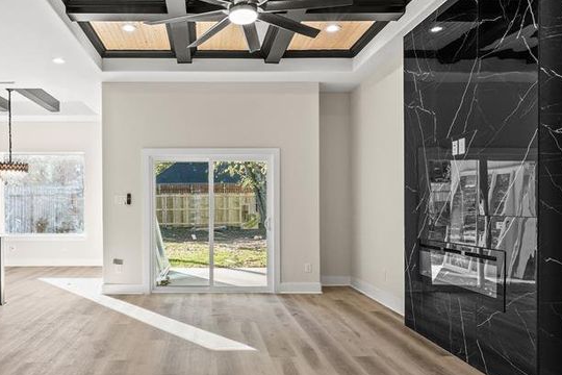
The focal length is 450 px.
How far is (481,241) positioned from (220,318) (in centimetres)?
265

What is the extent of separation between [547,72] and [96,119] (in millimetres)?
7821

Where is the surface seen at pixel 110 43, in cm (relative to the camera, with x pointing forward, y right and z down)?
(535, -209, -176)

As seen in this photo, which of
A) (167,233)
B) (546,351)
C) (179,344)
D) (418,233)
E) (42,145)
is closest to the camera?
(546,351)

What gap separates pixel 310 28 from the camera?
416cm

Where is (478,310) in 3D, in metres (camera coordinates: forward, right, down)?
(3.62, 1.45, 0.94)

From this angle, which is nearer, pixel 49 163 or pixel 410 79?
pixel 410 79

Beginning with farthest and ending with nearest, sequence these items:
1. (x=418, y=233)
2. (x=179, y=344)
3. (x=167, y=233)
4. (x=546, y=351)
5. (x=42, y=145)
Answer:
(x=42, y=145) → (x=167, y=233) → (x=418, y=233) → (x=179, y=344) → (x=546, y=351)

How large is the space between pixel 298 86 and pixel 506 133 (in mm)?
3510

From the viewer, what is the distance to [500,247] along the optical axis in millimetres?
3415

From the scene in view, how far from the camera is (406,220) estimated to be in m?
4.96

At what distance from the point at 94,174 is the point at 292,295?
198 inches

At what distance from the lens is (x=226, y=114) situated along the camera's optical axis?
6300 mm

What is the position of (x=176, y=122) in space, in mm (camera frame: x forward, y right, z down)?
(6171, -1473, -900)

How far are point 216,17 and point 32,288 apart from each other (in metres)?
4.91

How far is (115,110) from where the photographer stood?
6021 millimetres

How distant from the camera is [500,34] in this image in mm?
3501

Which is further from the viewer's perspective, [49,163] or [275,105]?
[49,163]

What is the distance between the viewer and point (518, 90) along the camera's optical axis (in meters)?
3.29

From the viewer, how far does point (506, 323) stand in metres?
3.30

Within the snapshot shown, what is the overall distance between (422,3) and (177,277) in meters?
4.37

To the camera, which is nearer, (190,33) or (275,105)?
(190,33)

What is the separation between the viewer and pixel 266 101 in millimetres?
6392
